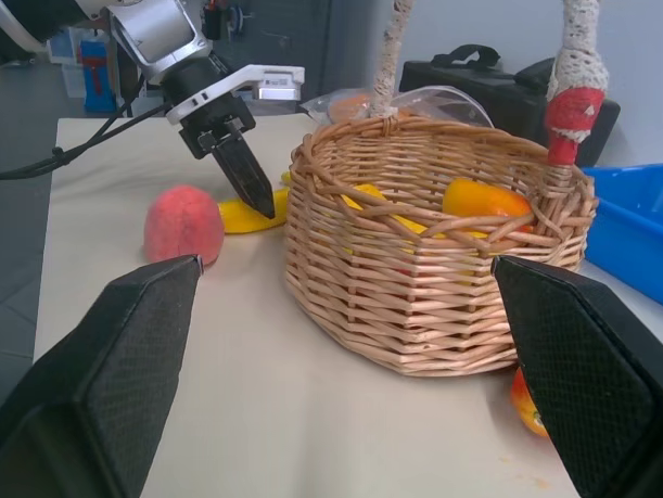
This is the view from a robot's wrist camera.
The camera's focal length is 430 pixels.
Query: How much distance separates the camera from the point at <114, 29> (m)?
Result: 0.313 meters
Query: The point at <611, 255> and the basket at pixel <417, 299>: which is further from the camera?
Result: the point at <611, 255>
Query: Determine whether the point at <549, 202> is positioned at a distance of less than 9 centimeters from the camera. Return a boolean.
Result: false
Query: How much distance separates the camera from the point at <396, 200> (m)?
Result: 0.396 meters
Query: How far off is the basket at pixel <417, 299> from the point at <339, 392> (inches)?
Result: 2.7 inches
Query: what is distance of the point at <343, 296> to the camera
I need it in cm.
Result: 24.8 centimeters
